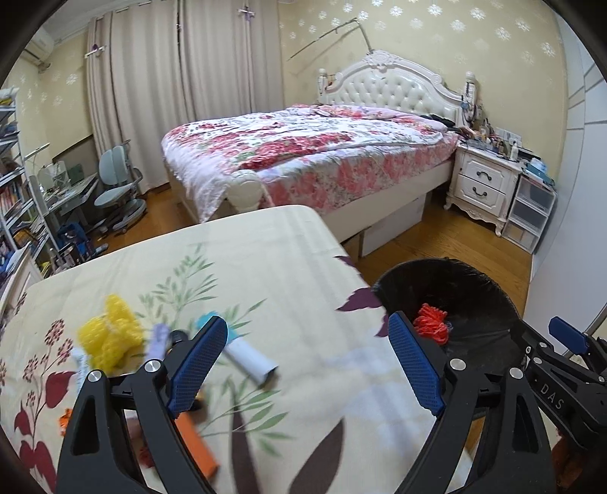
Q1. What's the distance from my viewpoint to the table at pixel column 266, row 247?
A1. Maybe 11.6 inches.

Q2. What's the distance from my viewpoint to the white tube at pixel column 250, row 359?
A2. Maybe 6.4 inches.

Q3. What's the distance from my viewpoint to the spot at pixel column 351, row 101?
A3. Maybe 84.6 inches.

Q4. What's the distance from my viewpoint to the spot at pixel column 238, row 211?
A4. Maybe 22.0 inches.

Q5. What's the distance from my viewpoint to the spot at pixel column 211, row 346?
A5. Maybe 3.7 inches.

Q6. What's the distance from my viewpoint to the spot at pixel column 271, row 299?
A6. Maybe 9.0 inches.

